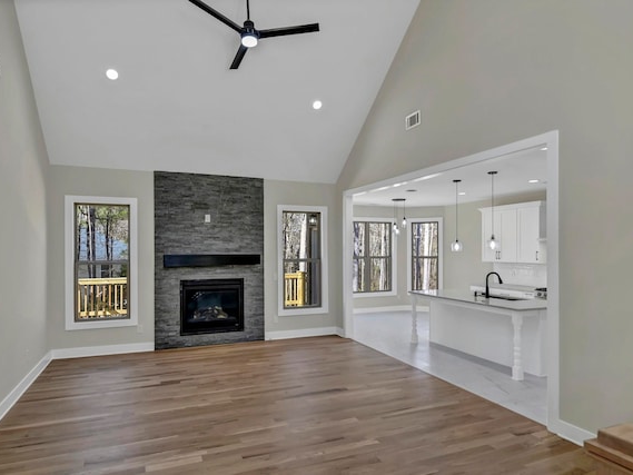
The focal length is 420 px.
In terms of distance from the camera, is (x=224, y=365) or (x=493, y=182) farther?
(x=493, y=182)

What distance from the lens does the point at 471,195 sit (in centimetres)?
830

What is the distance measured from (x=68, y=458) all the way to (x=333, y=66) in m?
4.90

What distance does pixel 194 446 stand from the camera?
312cm

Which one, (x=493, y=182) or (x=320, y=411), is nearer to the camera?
(x=320, y=411)

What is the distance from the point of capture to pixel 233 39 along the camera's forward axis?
4748 mm

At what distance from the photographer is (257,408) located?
3.88 metres

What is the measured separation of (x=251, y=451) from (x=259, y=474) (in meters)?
0.34

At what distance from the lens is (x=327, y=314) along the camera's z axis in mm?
7286

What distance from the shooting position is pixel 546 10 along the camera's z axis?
3459 mm

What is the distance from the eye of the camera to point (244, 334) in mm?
6657

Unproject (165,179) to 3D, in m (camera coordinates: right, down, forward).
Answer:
(-2.26, -0.86, 6.19)

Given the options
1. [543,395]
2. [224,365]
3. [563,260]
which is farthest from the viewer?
[224,365]

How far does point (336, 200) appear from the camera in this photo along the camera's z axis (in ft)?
24.1

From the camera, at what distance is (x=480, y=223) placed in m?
9.18

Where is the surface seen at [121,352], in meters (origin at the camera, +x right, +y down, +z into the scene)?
(-2.79, 1.64, 5.92)

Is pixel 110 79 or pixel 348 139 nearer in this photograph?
pixel 110 79

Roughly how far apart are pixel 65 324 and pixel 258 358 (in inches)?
106

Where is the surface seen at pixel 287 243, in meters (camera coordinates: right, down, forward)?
(-0.52, 0.10, 7.45)

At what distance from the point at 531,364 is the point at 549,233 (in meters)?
2.26

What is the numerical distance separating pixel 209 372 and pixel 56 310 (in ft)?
7.77

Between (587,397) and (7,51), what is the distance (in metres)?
5.78

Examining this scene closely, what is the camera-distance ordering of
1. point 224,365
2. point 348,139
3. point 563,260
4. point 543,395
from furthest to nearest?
point 348,139 > point 224,365 > point 543,395 > point 563,260
